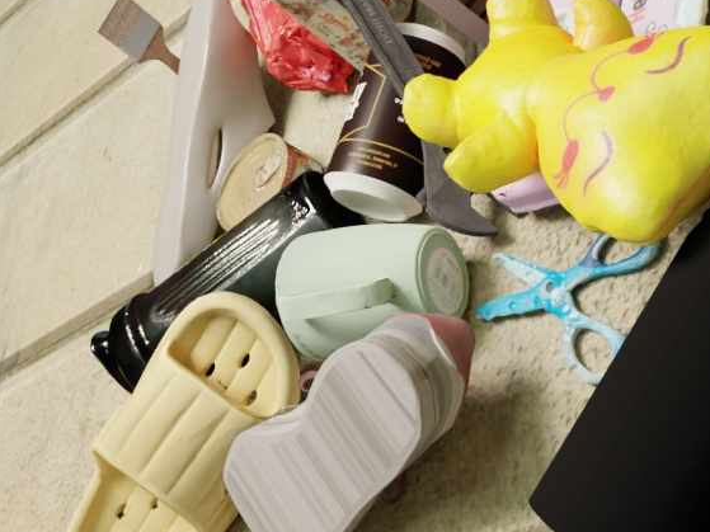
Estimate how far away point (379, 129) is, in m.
0.787
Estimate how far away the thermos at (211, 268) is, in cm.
85.8
